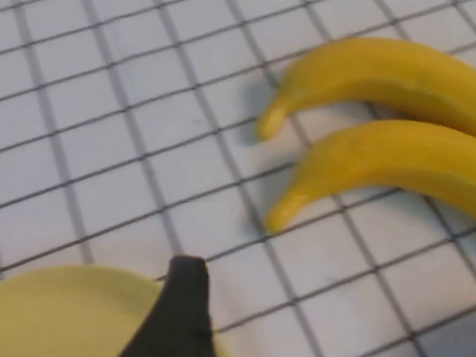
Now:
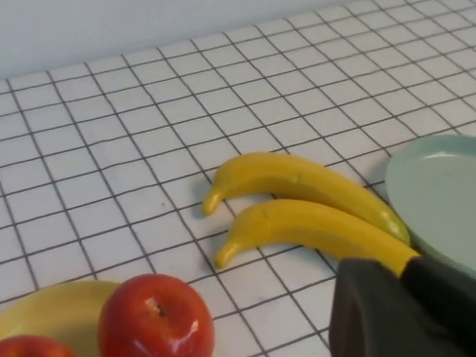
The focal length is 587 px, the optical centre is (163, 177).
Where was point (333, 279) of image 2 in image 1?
[446, 245]
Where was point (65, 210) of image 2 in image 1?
[53, 133]
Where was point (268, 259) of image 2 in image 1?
[349, 212]
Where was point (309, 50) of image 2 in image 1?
out of view
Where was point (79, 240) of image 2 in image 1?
[68, 184]
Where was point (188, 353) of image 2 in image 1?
out of view
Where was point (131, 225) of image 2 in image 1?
[146, 158]
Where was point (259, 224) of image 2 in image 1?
[341, 164]
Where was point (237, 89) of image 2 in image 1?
out of view
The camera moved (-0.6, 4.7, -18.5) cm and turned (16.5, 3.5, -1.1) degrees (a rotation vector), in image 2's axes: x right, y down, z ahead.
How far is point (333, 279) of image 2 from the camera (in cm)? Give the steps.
Same point in image 1: (446, 245)
Lens distortion: small
With the camera's turn undone = (446, 245) rotated by (-16.5, -3.5, 1.1) degrees = (420, 428)
Disparity in y = 428 - 279 = 149 px
Pixels from centre = 428 - 177 = 251 px
Depth = (focal length × move down - pixels from centre × move ahead) / disparity = (587 × 4.7 - 251 × (-18.5)) / 149 = (2758.9 - (-4643.5)) / 149 = 7402.4 / 149 = 49.7 cm
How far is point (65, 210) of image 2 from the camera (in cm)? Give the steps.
Same point in image 1: (53, 133)
Lens distortion: small
With the camera's turn undone = (53, 133) rotated by (-16.5, -3.5, 1.1) degrees = (12, 302)
Disparity in y = 302 - 210 = 92 px
Pixels from centre = 302 - 177 = 125 px
Depth = (focal length × move down - pixels from centre × move ahead) / disparity = (587 × 4.7 - 125 × (-18.5)) / 92 = (2758.9 - (-2312.5)) / 92 = 5071.4 / 92 = 55.1 cm
